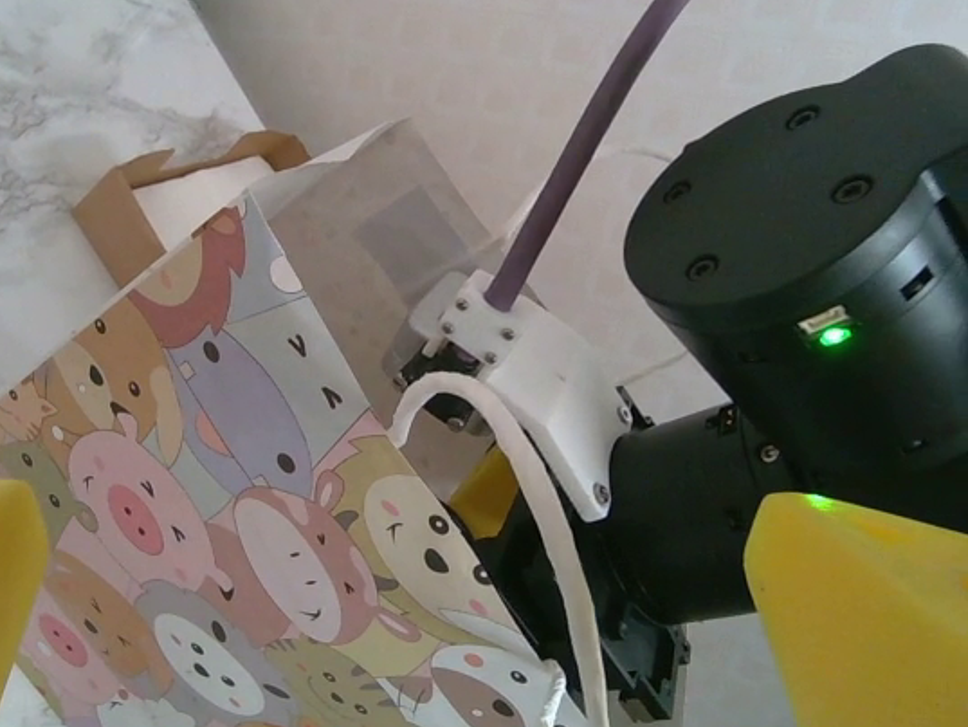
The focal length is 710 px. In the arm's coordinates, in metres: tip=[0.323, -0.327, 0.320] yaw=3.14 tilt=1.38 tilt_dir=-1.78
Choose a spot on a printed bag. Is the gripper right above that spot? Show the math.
Printed bag: pixel (179, 489)
Where the gripper would land: below the image
Gap right in the image: about 0.032 m
Gap up in the image: about 0.066 m
Image right, in the arm's axes = (cos(yaw), sin(yaw)) = (cos(3.14), sin(3.14)) = (-1.000, 0.002)
Image up, in the arm's axes = (-sin(yaw), cos(yaw)) = (-0.002, -1.000)
Move = gap right * image right + gap up * image up = 0.032 * (-1.000, 0.002) + 0.066 * (-0.002, -1.000) = (-0.032, -0.066) m
Goal = tip + move = (0.323, -0.327) + (-0.032, -0.066) = (0.291, -0.393) m
Distance to move = sqrt((-0.032)^2 + (-0.066)^2) = 0.073 m
Lined up (within 0.02 m)? 0.073 >= 0.02, so no
